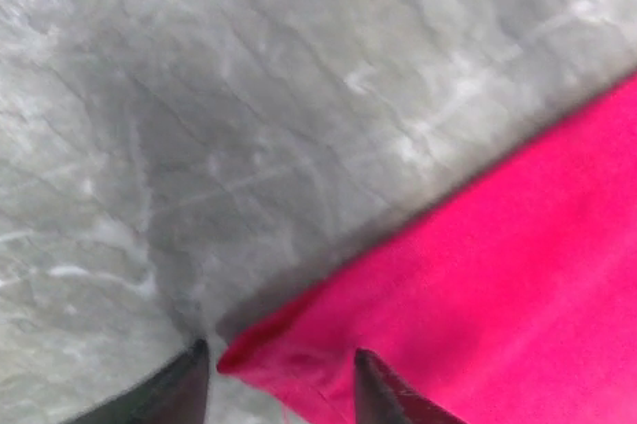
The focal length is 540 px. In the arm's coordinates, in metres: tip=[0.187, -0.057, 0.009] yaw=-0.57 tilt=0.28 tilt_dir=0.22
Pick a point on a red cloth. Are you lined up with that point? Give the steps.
Red cloth: pixel (560, 305)
Where the gripper would land: (279, 354)
Error right in the picture: about 0.083 m
Error up in the picture: about 0.008 m
Picture right, in the arm's axes = (cos(yaw), sin(yaw)) = (cos(-0.57), sin(-0.57)) = (0.842, -0.540)
Picture up, in the arm's axes = (-sin(yaw), cos(yaw)) = (0.540, 0.842)
Move = error right * picture right + error up * picture up = 0.083 * (0.842, -0.540) + 0.008 * (0.540, 0.842) = (0.074, -0.038) m
Goal = tip + move = (0.187, -0.057) + (0.074, -0.038) = (0.261, -0.095) m
Length of the move = sqrt(0.074^2 + (-0.038)^2) = 0.083 m
Lined up (within 0.02 m)? 0.083 >= 0.02, so no
